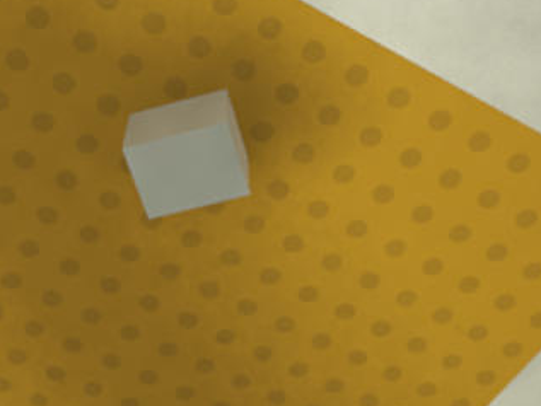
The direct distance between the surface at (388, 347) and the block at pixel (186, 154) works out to five inches.
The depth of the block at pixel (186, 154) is nine inches.
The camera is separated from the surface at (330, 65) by ten inches.
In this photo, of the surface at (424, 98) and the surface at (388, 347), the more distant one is the surface at (388, 347).
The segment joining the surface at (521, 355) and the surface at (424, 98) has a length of four inches.
